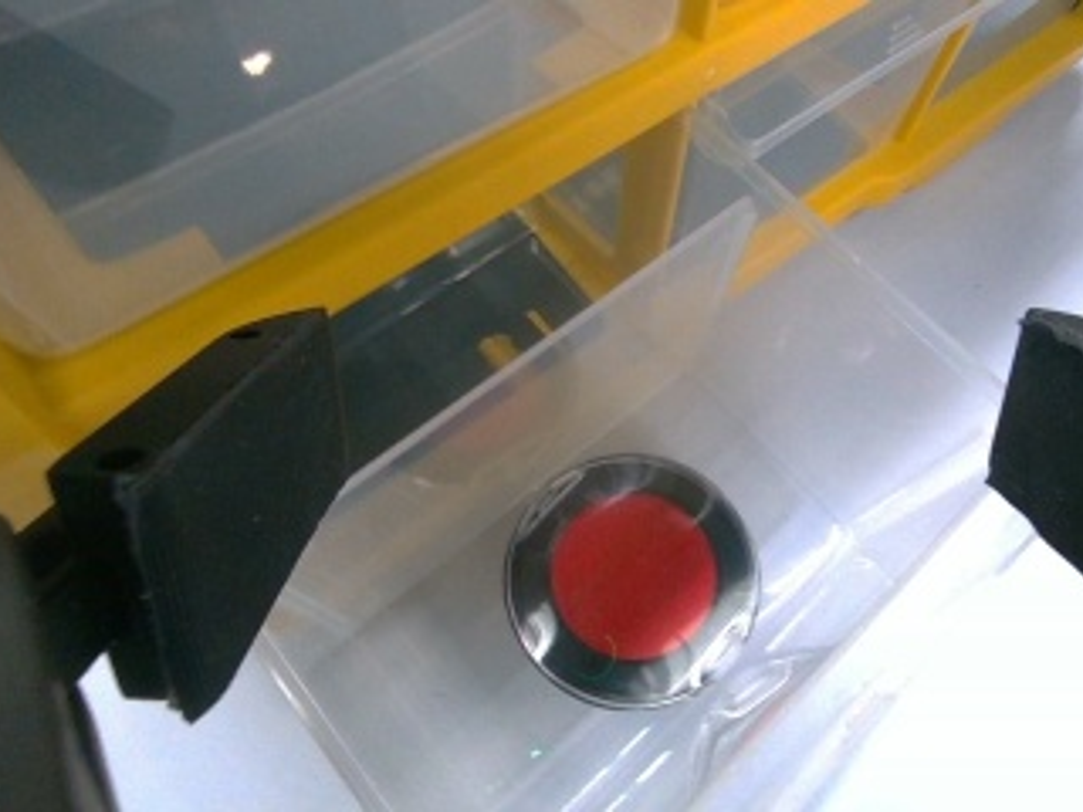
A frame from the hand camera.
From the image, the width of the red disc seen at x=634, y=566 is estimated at 3.9 cm.
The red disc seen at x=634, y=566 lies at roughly 17.9 cm from the camera.
